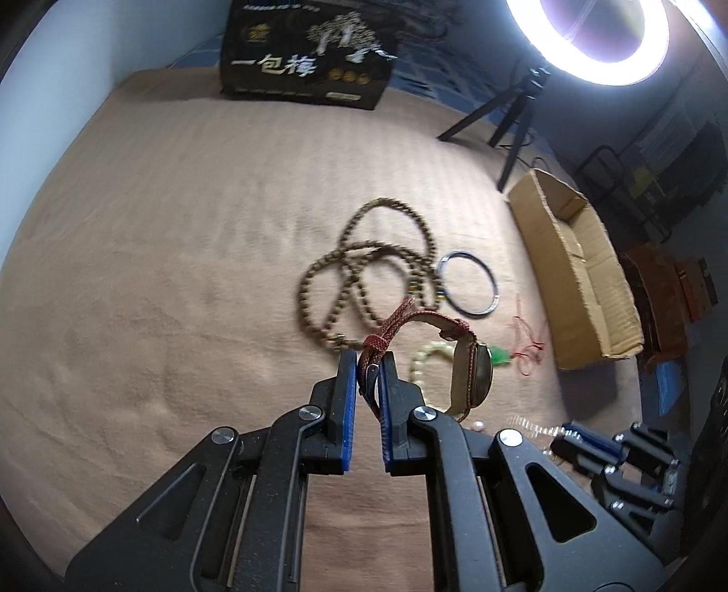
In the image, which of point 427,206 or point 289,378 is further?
point 427,206

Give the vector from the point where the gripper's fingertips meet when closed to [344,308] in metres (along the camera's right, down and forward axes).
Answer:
(-0.015, -0.019, 0.080)

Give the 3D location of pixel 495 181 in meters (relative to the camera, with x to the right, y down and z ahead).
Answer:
(0.198, -0.159, 0.367)

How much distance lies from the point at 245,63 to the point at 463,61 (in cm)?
105.7

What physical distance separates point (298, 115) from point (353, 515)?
16.42 inches

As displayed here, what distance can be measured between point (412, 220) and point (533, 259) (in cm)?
16.3

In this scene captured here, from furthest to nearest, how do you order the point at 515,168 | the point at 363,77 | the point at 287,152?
the point at 515,168
the point at 363,77
the point at 287,152

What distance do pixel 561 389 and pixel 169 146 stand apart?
1.685ft

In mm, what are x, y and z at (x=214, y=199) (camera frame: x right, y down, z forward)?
(-136, -80, 219)

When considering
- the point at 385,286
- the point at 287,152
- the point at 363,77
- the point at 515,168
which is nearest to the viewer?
the point at 385,286

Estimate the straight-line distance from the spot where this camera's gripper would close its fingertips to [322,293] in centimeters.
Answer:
9.2

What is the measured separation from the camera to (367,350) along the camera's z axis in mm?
109

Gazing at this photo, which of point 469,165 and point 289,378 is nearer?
point 289,378

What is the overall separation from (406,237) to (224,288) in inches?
6.58

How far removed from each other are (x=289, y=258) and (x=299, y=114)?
221 millimetres

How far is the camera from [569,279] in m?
0.232

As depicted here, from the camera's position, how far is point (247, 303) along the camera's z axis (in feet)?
0.626

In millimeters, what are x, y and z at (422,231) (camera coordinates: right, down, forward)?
(57, -55, 269)

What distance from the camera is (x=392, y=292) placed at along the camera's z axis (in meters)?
0.229

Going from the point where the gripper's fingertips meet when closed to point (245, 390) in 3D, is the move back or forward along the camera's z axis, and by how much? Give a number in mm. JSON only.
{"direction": "forward", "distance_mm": 34}

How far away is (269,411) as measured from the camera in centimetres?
16.4

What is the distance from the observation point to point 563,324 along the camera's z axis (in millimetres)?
241

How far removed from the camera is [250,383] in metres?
0.168

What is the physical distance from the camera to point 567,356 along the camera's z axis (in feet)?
0.759

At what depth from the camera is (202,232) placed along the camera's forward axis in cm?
20.2

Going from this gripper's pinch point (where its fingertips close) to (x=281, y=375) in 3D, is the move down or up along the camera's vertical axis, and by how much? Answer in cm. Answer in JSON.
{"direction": "down", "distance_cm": 2.5}

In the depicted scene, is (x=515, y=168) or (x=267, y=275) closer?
(x=267, y=275)
